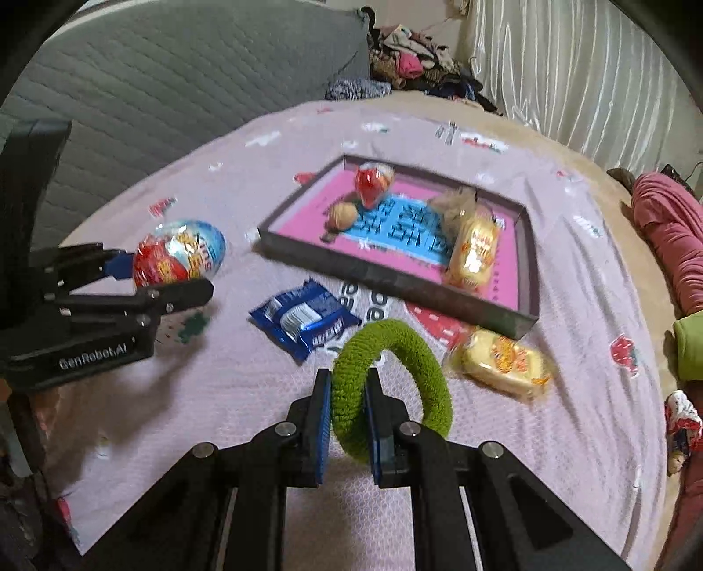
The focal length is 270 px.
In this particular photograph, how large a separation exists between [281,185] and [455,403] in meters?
0.380

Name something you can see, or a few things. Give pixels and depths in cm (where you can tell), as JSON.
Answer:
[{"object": "blue snack wrapper", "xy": [303, 319], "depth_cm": 20.9}, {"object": "fuzzy green ring", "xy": [396, 382]}]

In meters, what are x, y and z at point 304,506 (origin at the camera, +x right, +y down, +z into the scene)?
(-0.028, 0.126, 0.135)

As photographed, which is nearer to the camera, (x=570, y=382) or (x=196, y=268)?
(x=196, y=268)

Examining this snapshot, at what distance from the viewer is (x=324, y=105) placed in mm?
723

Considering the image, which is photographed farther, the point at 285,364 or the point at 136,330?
the point at 285,364

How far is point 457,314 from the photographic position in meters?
0.240

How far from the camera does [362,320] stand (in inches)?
9.55

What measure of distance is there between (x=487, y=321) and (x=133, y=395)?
1.092 feet

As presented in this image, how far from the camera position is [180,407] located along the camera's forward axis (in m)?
0.175

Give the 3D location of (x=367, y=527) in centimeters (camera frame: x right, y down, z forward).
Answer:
(1.1, 13.8, 12.6)

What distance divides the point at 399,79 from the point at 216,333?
1727 millimetres

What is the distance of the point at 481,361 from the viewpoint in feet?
0.612

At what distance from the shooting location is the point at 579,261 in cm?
29.4

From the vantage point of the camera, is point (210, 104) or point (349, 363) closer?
point (349, 363)

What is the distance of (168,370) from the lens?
193 millimetres

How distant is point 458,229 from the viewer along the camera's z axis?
278mm

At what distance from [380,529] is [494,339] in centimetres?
16.6
